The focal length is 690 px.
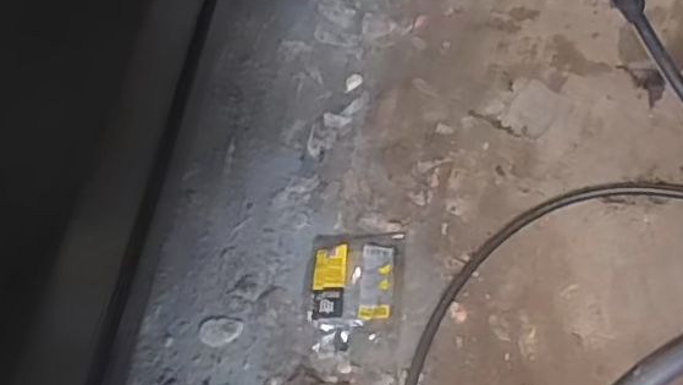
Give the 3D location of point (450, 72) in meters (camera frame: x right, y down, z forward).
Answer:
(0.162, -0.176, 1.005)

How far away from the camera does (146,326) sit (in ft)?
3.11

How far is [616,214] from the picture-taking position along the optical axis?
0.82 metres

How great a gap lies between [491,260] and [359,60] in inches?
15.55

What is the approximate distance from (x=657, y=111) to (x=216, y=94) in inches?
25.73

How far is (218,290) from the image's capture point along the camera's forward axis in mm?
937

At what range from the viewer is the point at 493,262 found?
2.778 feet

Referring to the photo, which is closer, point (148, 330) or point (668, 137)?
point (668, 137)

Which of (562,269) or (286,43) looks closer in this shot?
(562,269)

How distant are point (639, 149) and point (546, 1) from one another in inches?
12.41

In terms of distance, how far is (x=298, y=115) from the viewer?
104.2cm

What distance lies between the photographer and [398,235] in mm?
895

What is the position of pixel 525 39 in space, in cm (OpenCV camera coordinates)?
(27.5, -22.9, 100.1)

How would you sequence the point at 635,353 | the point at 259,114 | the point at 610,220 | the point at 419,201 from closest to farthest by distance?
the point at 635,353
the point at 610,220
the point at 419,201
the point at 259,114

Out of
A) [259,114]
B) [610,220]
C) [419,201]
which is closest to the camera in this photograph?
[610,220]

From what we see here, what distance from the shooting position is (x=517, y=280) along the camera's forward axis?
0.83 meters

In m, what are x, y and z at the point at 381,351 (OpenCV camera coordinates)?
(0.051, 0.191, 0.832)

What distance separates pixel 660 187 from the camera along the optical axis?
2.645ft

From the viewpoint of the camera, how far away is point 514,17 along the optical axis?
40.64 inches

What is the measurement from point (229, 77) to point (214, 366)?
1.489 feet

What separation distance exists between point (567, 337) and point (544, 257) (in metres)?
0.10

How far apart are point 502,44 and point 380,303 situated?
433mm
